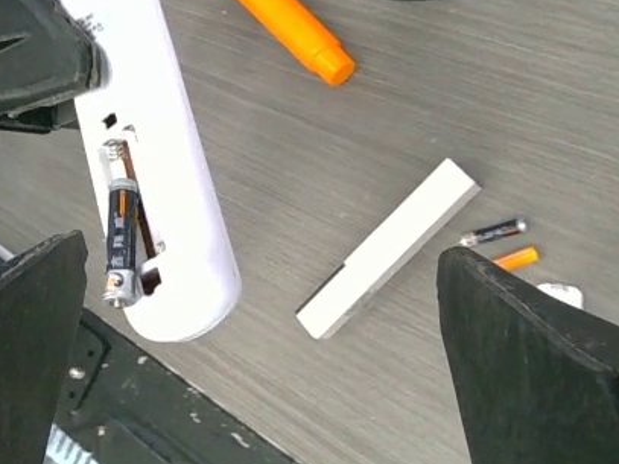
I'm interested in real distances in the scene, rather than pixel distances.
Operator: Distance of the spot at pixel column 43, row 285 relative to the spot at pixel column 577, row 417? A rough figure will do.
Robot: around 9 cm
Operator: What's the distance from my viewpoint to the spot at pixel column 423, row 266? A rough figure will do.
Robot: around 46 cm
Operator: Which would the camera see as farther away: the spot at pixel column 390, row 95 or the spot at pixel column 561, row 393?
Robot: the spot at pixel column 390, row 95
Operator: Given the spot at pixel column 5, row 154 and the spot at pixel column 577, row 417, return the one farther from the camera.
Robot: the spot at pixel column 5, row 154
